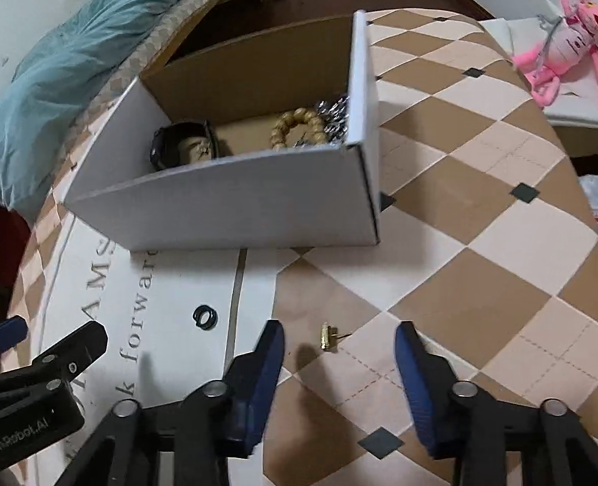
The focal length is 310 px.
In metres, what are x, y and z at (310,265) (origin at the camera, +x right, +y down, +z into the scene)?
(0.006, 0.011, 0.160)

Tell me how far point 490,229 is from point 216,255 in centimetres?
15.3

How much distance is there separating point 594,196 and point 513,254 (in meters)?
0.550

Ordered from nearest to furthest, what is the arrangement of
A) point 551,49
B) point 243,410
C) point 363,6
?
point 243,410
point 551,49
point 363,6

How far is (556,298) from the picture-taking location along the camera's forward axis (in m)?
0.108

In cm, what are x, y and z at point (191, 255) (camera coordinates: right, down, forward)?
(-6.7, 0.8, 18.9)

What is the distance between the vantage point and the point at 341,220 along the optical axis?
13.5 centimetres

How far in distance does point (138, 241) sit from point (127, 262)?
0.110 ft

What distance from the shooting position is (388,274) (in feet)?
0.473

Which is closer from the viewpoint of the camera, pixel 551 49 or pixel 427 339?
pixel 427 339

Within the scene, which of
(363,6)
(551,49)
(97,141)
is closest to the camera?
(97,141)

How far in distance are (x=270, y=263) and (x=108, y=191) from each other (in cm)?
9.5

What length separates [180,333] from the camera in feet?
0.545

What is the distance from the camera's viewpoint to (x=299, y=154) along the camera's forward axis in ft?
0.329

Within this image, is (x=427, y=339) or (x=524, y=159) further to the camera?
(x=524, y=159)

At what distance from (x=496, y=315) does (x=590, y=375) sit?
0.197ft

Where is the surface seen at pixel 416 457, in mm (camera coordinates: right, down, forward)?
(46, 90, 101)

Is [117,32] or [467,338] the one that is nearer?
[467,338]

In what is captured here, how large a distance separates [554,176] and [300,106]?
180 millimetres

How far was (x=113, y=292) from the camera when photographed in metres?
0.200

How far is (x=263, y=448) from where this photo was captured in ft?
0.405

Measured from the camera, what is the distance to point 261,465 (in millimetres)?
120

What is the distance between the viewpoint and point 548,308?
108 mm
